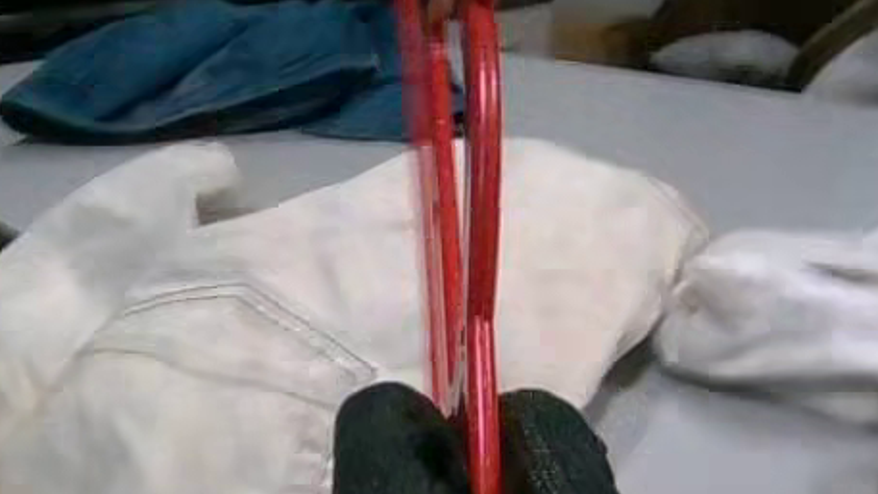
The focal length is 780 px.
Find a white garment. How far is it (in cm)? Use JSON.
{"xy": [873, 327], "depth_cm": 28.9}
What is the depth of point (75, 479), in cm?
25.5
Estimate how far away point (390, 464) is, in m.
0.071
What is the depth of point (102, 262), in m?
0.386
